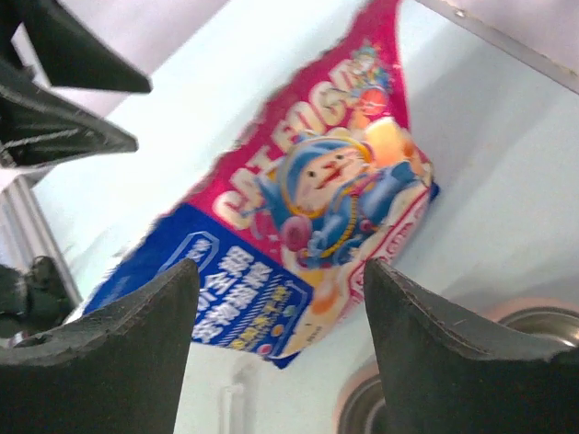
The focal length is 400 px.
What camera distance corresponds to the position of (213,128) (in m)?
0.653

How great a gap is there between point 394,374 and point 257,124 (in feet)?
0.606

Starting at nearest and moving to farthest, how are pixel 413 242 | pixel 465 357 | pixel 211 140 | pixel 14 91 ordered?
1. pixel 465 357
2. pixel 14 91
3. pixel 413 242
4. pixel 211 140

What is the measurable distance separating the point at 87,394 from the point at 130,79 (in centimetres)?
28.9

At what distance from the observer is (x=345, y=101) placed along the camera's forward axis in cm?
28.6

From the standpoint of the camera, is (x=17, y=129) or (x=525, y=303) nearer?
(x=17, y=129)

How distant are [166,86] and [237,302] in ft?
1.764

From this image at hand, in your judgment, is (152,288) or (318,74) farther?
(318,74)

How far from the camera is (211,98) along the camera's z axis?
674mm

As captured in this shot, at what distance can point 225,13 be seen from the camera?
2.391 ft

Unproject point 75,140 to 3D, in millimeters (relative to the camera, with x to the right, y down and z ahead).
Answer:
(-143, -51, 260)

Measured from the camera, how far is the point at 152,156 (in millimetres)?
676

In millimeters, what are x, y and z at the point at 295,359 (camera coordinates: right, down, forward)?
(7, 178, 497)

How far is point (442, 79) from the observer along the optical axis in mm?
550

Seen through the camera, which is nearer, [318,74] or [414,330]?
[414,330]

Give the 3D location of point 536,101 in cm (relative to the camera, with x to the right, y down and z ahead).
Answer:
(30.9, -14.5, 49.9)

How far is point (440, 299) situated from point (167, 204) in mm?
586

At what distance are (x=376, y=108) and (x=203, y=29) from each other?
557 mm

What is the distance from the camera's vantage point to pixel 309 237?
35.2 cm

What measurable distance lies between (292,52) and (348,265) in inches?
15.96

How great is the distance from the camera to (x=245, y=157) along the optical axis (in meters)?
0.271

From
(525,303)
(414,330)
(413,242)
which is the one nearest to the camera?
(414,330)

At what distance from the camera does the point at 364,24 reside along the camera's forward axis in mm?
257
